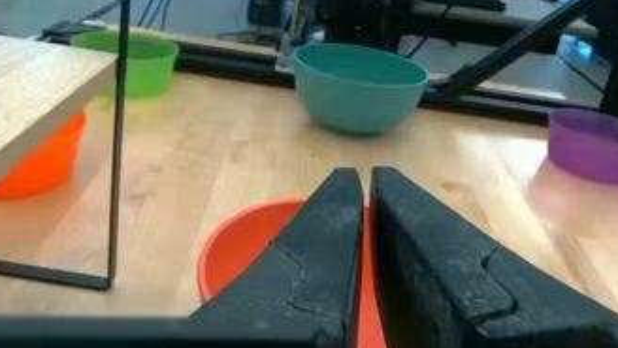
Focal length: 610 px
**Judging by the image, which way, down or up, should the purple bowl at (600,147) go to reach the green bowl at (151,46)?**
Up.

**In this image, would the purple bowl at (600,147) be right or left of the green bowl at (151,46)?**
Right.

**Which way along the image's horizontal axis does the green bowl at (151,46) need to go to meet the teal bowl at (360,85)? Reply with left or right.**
Right.

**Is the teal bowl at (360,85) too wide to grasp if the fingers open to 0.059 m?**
Yes.

